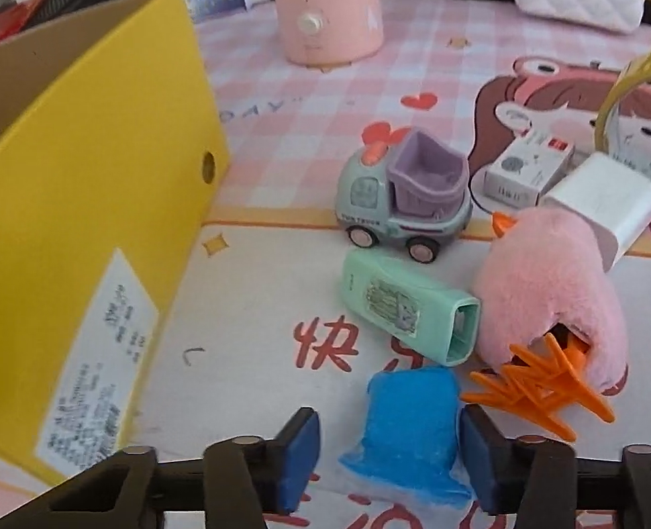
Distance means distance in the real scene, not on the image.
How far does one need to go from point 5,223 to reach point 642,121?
0.359 meters

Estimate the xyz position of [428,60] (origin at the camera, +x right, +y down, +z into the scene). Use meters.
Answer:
(0.077, -0.163, 0.370)

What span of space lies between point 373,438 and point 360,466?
0.037 feet

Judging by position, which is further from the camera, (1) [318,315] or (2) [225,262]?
(2) [225,262]

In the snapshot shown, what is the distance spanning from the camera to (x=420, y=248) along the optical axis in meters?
0.219

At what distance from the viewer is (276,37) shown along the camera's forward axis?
0.447m

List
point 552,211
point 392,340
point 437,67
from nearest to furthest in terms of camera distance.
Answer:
point 552,211 → point 392,340 → point 437,67

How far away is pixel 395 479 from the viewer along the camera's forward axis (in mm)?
143

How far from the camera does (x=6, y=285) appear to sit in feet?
0.422

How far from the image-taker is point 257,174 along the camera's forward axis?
293 mm

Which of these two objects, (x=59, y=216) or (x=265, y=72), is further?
(x=265, y=72)

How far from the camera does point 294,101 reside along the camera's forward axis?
0.349 m

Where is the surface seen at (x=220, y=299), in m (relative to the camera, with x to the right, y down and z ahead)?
(-0.049, 0.016, 0.230)

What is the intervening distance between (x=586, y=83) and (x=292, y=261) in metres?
0.263

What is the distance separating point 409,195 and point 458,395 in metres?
0.090

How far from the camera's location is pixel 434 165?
0.722 ft

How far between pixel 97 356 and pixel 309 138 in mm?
192

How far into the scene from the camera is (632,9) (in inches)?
13.98

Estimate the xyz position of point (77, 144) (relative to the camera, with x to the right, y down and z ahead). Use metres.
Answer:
(-0.090, -0.044, 0.162)

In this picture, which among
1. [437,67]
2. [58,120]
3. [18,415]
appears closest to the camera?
[18,415]

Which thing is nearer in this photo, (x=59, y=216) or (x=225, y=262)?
(x=59, y=216)

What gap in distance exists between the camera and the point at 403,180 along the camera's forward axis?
0.201 meters

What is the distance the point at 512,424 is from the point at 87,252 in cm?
16.7
